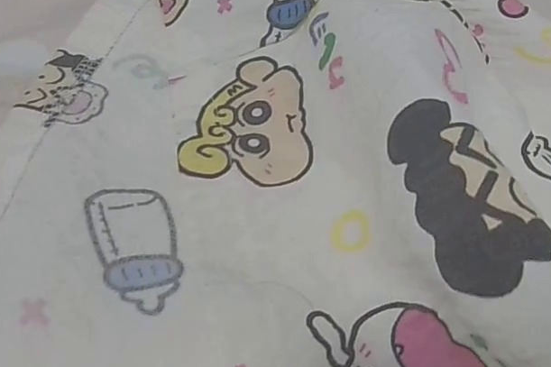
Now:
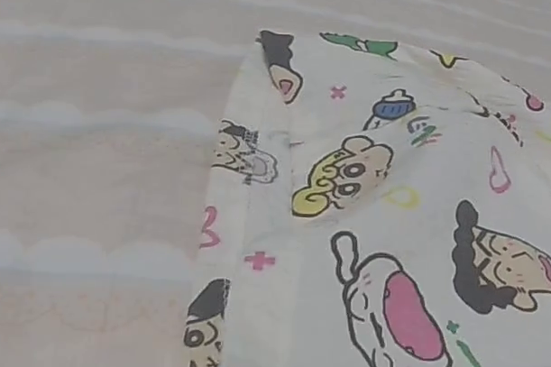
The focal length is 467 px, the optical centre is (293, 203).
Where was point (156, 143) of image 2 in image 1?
out of view
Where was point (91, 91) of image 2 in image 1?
out of view
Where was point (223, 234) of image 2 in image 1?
out of view
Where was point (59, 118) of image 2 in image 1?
out of view
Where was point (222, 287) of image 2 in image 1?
out of view
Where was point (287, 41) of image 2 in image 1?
out of view
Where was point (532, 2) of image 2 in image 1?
out of view
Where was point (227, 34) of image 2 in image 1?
out of view
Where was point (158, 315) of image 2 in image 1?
out of view
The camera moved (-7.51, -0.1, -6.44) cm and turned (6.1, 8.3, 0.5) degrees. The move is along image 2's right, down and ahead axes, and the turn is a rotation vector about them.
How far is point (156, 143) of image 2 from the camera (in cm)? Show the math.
Same point in image 1: out of view, so can't triangulate
Depth by eye ≈ 19.2 cm
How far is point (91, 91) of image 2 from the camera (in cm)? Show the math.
Same point in image 1: out of view, so can't triangulate
Depth by eye ≈ 21.0 cm
